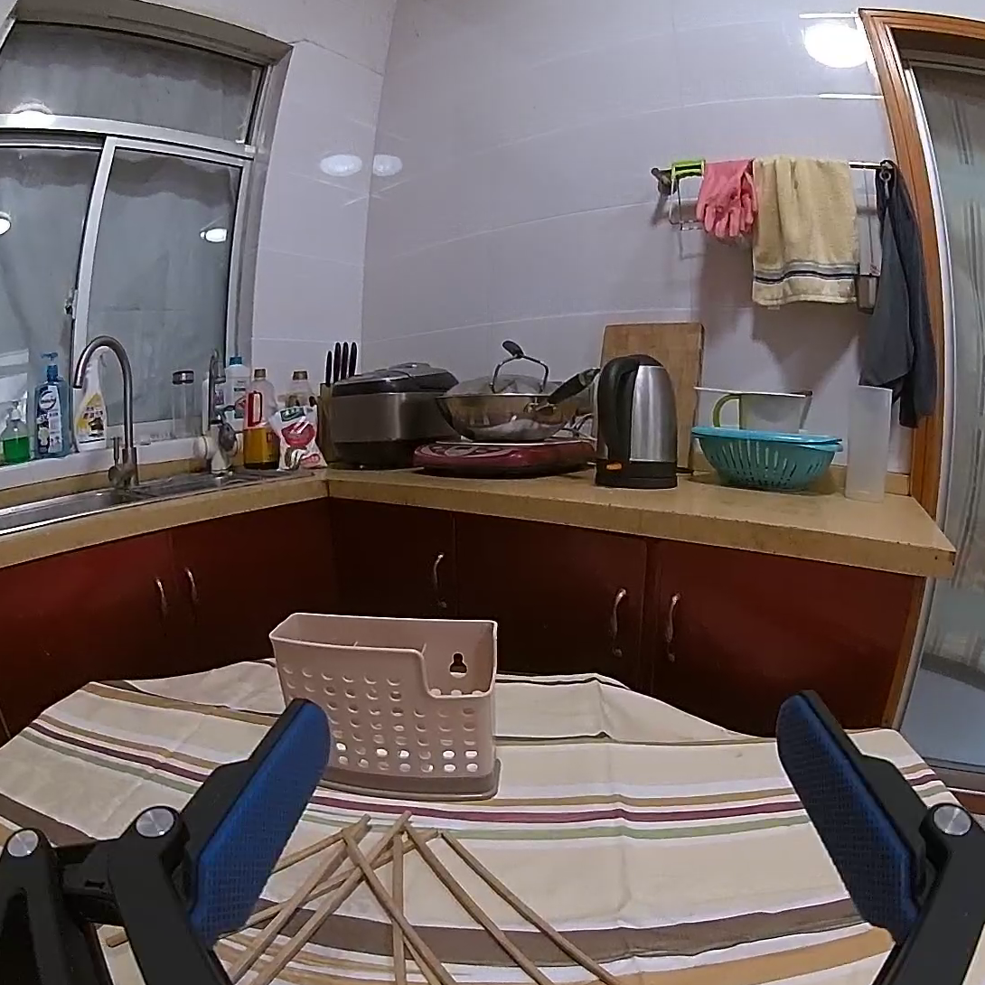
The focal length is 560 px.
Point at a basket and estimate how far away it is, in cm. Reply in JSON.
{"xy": [404, 691], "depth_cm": 40.6}
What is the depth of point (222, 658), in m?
0.916
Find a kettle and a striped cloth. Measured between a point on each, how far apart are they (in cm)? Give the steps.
Kettle: at (635, 414), depth ≈ 89.7 cm
Striped cloth: at (655, 834), depth ≈ 39.4 cm
Gap across the image ≈ 45.4 cm
Depth gap = 89.7 − 39.4 = 50.3 cm
Total distance = √(gap across the image² + depth gap²) = √(45.4² + 50.3²) = 67.8 cm
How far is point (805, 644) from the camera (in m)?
0.672
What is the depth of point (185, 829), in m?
0.064
